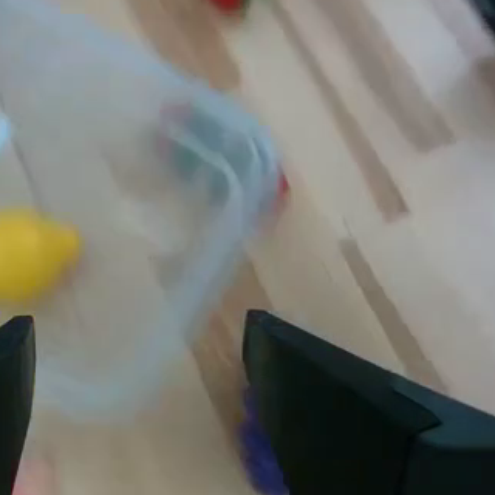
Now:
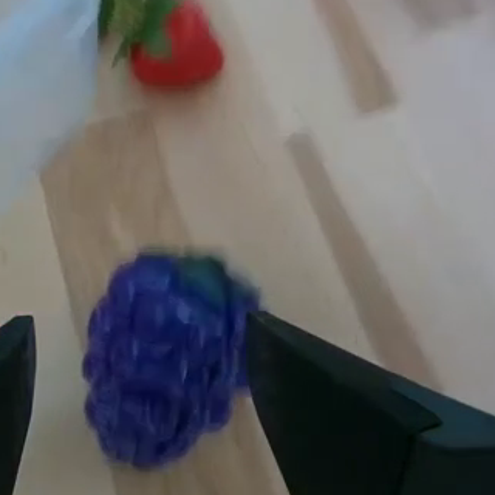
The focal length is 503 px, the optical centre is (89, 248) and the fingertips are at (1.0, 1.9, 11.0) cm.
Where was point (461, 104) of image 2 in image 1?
[455, 212]
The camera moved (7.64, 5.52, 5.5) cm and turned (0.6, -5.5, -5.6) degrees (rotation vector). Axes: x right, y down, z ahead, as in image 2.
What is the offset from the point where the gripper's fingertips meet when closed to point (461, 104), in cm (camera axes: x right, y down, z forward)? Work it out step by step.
Same point in image 1: (455, 212)
Lens distortion: small
Without the rotation = (455, 212) rotated by (-0.6, 5.5, 5.6) degrees = (536, 256)
Disparity in y = 256 - 104 = 152 px
Pixels from centre = 256 - 248 = 8 px
Depth = (focal length · move down - pixels from centre · move ahead) / disparity = (503 · 5.52 - 8 · 5.5) / 152 = (2776.56 - 44) / 152 = 2732.56 / 152 = 18.0 cm
Right of the camera ≈ 13.5 cm
Down from the camera ≈ -5.2 cm
Offset = (right, down, depth) - fingertips = (13.5, -5.2, 18.0) - (1.0, 1.9, 11.0) = (12.5, -7.1, 7.0) cm
Between the fingers? no
